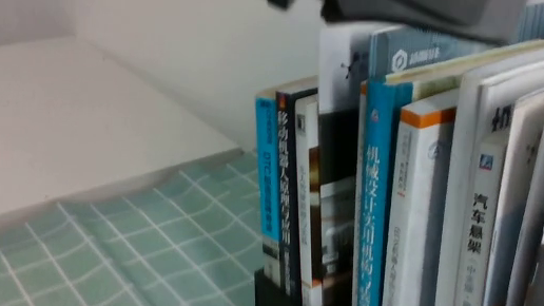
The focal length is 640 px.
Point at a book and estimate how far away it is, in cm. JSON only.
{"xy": [427, 120], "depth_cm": 33.8}
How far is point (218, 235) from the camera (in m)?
0.717
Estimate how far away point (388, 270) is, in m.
0.403
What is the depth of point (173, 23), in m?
1.006
